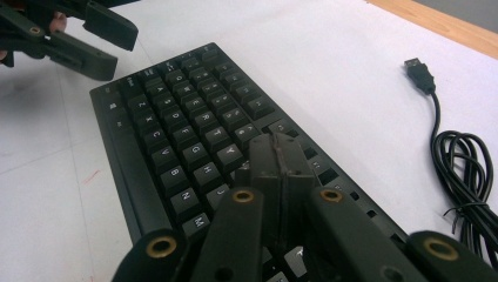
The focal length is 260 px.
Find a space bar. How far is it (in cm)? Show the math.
Position in the image: (150, 215)
Endpoints: (127, 188), (152, 180)
Apparent span = sqrt((152 - 127)^2 + (188 - 180)^2) = 26 px
True span ≈ 1.6 cm
Distance = focal length * true span / apparent span = 260 * 1.6 / 26 = 16.0 cm
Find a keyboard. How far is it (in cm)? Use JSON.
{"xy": [182, 113], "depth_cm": 20.3}
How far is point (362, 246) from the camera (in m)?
0.05
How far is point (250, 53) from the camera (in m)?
0.28
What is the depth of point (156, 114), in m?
0.20
